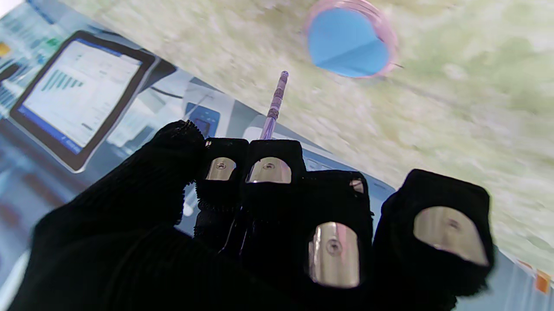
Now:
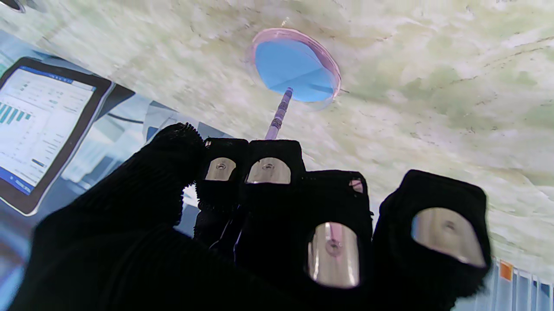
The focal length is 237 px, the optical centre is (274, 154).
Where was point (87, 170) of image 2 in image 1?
[129, 137]
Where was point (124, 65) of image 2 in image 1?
[174, 38]
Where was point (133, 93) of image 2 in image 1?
[176, 69]
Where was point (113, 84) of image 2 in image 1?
[158, 59]
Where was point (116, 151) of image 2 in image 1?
[156, 122]
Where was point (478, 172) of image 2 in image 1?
[531, 163]
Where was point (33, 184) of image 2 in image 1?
[82, 145]
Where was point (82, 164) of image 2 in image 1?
[126, 132]
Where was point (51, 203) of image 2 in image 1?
[97, 164]
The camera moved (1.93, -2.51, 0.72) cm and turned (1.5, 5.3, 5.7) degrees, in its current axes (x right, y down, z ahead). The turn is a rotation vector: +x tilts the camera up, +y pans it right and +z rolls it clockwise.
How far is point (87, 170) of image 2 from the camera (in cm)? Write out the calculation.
Match in image 1: (129, 137)
Lens distortion: small
Without the rotation = (129, 137) rotated by (-1.5, -5.3, -5.7) degrees = (96, 159)
Shift in y = 159 - 170 = -11 px
Pixels from centre = 159 - 154 = 5 px
Depth = (focal length × move down - pixels from centre × move ahead) / shift = (237 × (-2.51) - 5 × 0.72) / (-11) = (-594.87 - 3.6) / (-11) = -598.47 / (-11) = 54.4 cm
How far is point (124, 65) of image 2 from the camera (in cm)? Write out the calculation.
Match in image 1: (174, 38)
Lens distortion: small
Without the rotation = (174, 38) rotated by (-1.5, -5.3, -5.7) degrees = (137, 52)
Shift in x = 137 - 124 = 13 px
Pixels from centre = 137 - 274 = -137 px
Depth = (focal length × move right - pixels from centre × move ahead) / shift = (237 × 1.93 - (-137) × 0.72) / 13 = (457.41 - (-98.64)) / 13 = 556.05 / 13 = 42.8 cm
